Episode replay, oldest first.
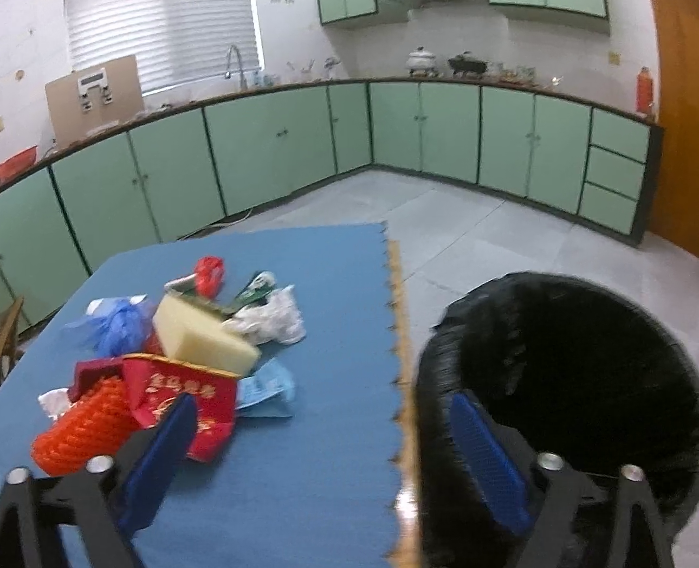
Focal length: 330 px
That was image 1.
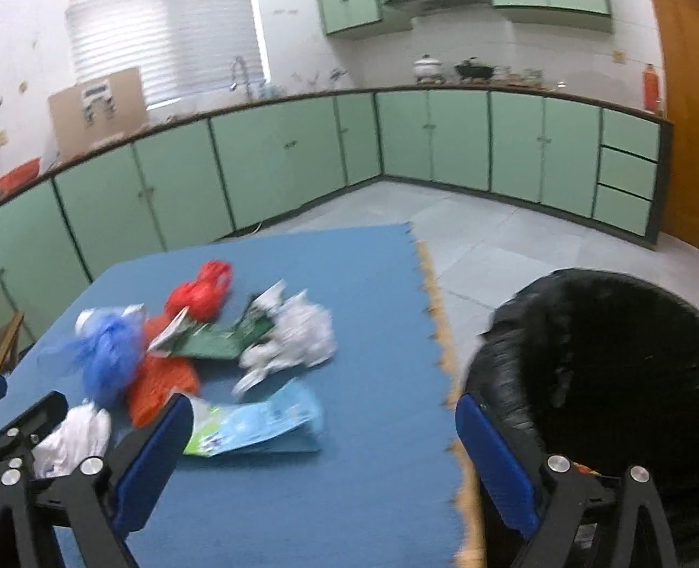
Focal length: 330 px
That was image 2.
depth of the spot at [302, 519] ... 15.9 centimeters
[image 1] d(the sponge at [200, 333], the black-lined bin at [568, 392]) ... 46.7 centimeters
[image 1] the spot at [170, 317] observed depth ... 26.9 centimeters
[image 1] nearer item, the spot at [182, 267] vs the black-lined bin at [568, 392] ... the black-lined bin at [568, 392]
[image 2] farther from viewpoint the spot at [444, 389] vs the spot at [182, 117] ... the spot at [182, 117]
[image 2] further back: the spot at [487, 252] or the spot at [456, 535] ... the spot at [487, 252]
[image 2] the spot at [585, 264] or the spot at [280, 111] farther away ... the spot at [280, 111]
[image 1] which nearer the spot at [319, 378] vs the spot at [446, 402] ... the spot at [446, 402]
